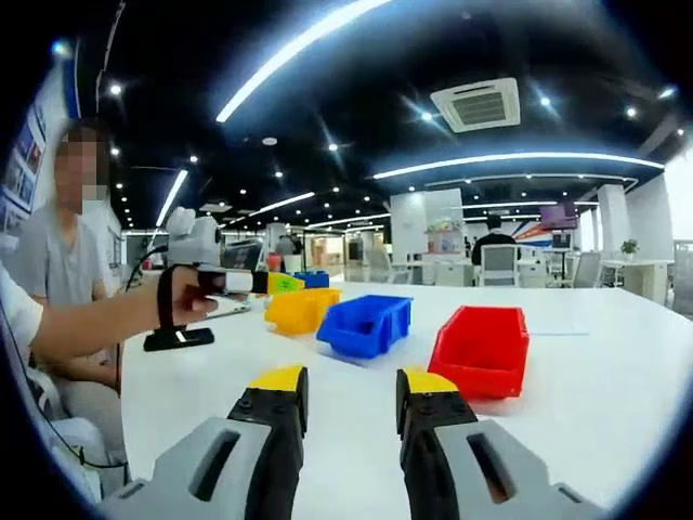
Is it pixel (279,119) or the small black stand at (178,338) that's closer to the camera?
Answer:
Of the two, pixel (279,119) and the small black stand at (178,338), the one nearest the camera is the small black stand at (178,338).
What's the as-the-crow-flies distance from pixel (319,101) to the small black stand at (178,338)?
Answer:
The segment joining pixel (319,101) and the small black stand at (178,338) has a length of 2.79 metres.
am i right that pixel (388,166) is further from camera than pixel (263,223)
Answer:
nope
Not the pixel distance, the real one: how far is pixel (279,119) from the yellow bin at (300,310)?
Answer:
A straight line from pixel (279,119) to the yellow bin at (300,310) would be 2.97 metres long.
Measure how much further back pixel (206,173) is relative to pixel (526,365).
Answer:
How much farther pixel (206,173) is than pixel (526,365) from the camera: 3.32 metres.
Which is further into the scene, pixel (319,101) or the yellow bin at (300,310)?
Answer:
Measured from the camera, the farther of pixel (319,101) and the yellow bin at (300,310) is pixel (319,101).
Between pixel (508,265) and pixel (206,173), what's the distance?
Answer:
The distance of pixel (508,265) from pixel (206,173) is about 5.14 metres.
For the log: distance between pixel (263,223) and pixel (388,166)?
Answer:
The actual distance between pixel (263,223) and pixel (388,166) is close to 3.19 metres.
